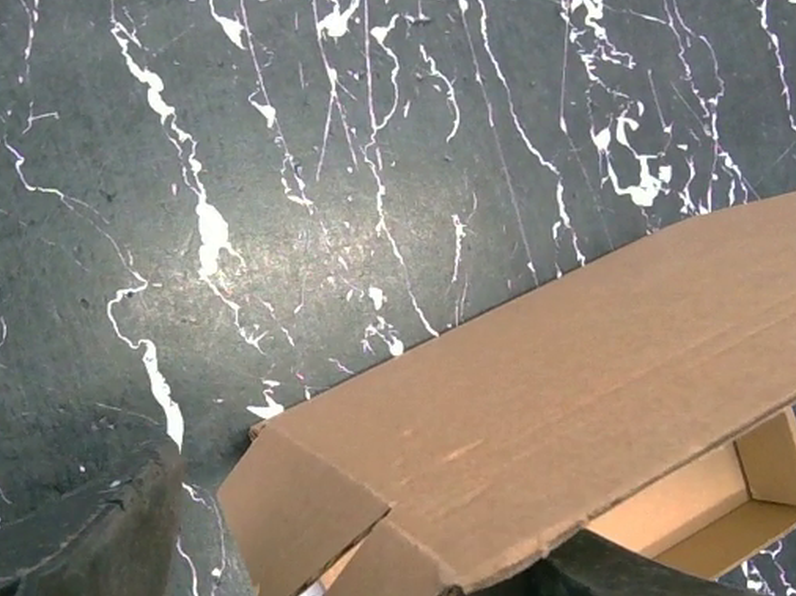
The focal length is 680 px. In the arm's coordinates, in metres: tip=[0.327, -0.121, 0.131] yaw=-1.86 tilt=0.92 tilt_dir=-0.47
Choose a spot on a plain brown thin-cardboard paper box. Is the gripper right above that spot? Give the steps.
Plain brown thin-cardboard paper box: pixel (456, 458)
Going straight down, the gripper lands at: (240, 418)
Offset right in the picture ≈ 0.023 m
Offset up in the picture ≈ 0.001 m
Picture right, in the arm's axes = (cos(yaw), sin(yaw)) = (cos(-1.86), sin(-1.86)) = (-0.285, -0.958)
Picture up, in the arm's axes = (-sin(yaw), cos(yaw)) = (0.958, -0.285)
Move = offset right × picture right + offset up × picture up = 0.023 × (-0.285, -0.958) + 0.001 × (0.958, -0.285) = (-0.006, -0.022) m
New position = tip + move = (0.327, -0.121) + (-0.006, -0.022) = (0.321, -0.143) m
Distance to move = √((-0.006)² + (-0.022)²) = 0.023 m
Lined up (within 0.02 m)? 0.023 ≥ 0.02, so no
